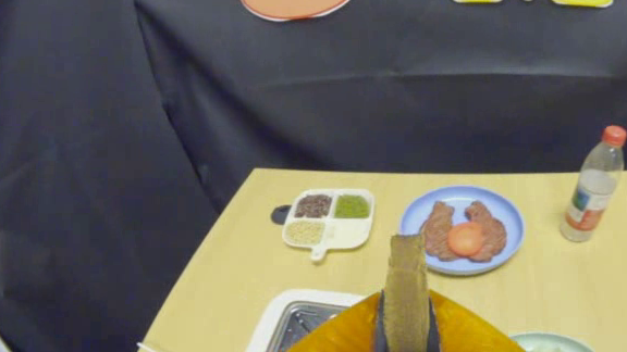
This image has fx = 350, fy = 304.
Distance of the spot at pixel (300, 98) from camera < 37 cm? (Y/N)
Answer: N
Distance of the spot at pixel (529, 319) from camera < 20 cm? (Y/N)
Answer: N
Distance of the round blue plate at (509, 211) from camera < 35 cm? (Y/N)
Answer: N
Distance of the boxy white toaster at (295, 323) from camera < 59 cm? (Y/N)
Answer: Y
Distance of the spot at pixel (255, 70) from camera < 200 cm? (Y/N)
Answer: Y
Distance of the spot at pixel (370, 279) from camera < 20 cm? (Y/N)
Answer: N
